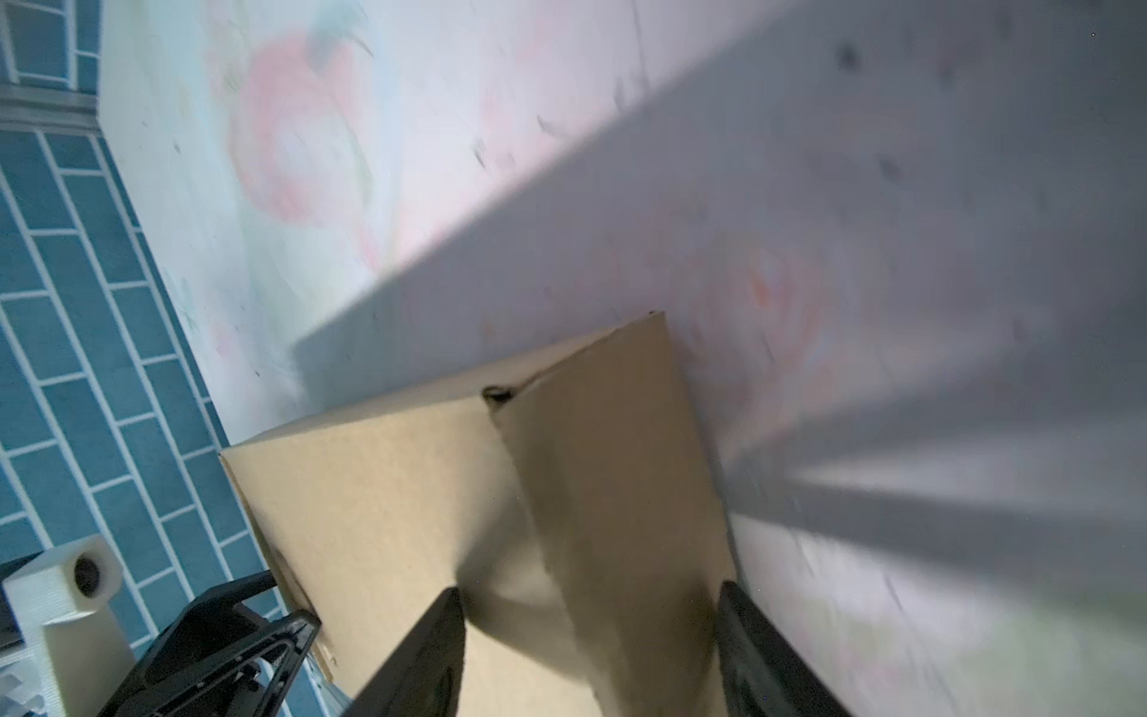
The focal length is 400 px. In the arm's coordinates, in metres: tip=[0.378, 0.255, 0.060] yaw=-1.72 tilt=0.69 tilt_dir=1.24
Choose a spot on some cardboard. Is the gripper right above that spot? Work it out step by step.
Cardboard: pixel (587, 556)
Spot straight below the gripper: (579, 606)
Error right in the image ≈ 0.010 m
Error up in the image ≈ 0.028 m
Image right, in the arm's axes = (cos(yaw), sin(yaw)) = (cos(-1.72), sin(-1.72)) = (-0.149, -0.989)
Image up, in the arm's axes = (-sin(yaw), cos(yaw)) = (0.989, -0.149)
Move = error right × image right + error up × image up = 0.010 × (-0.149, -0.989) + 0.028 × (0.989, -0.149) = (0.026, -0.014) m
Target = tip + move = (0.378, 0.255) + (0.026, -0.014) = (0.404, 0.241) m
Length of the move = √(0.026² + (-0.014)²) = 0.030 m
Lined up (within 0.02 m)? 0.030 ≥ 0.02, so no
